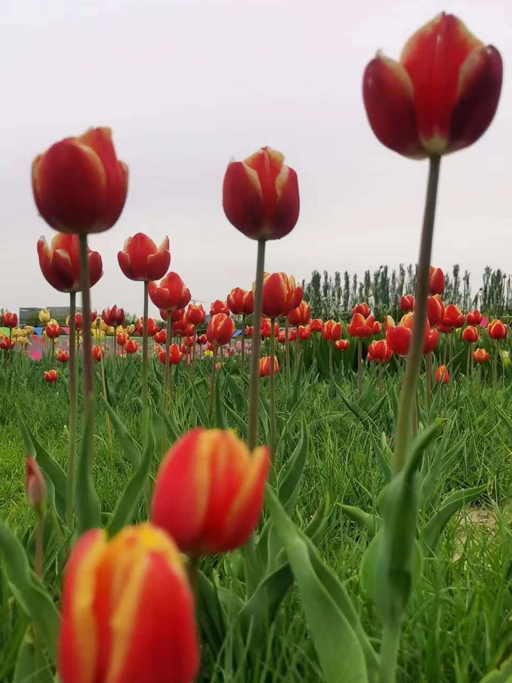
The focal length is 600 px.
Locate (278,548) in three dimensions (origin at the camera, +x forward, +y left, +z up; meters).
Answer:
(1.14, -0.04, -0.40)

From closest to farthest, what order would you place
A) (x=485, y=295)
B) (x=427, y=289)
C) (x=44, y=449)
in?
(x=427, y=289)
(x=44, y=449)
(x=485, y=295)

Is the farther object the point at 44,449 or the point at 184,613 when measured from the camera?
the point at 44,449

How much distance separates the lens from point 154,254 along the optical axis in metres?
1.72

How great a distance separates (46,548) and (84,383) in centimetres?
50

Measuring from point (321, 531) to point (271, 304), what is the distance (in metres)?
0.71

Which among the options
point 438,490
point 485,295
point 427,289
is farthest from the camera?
point 485,295

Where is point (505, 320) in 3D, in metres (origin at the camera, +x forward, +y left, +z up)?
(9.05, -3.74, 0.32)

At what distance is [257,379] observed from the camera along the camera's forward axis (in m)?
1.11

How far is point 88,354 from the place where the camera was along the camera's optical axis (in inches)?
38.6

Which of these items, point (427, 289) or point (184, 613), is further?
point (427, 289)

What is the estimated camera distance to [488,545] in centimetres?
167

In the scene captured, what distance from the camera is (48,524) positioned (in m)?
1.35

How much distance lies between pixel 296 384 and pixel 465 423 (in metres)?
1.01

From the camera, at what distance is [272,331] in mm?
1635

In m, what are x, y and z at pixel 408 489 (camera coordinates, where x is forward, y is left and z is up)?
(0.71, -0.18, -0.18)

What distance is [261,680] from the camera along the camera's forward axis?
0.82m

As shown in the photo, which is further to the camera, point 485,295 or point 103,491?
point 485,295

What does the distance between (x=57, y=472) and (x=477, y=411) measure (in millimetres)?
2919

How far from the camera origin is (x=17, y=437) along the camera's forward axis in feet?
12.0

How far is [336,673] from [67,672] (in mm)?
523

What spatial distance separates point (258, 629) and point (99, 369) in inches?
151

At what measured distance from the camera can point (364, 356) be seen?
7020 mm
